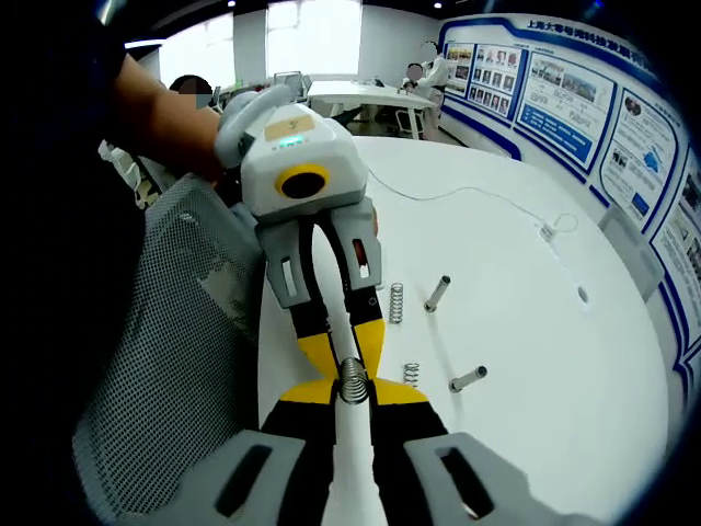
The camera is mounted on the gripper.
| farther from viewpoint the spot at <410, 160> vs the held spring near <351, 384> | The spot at <410, 160>. |
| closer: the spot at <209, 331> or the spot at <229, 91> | The spot at <209, 331>. |
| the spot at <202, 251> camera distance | 0.22 metres. |
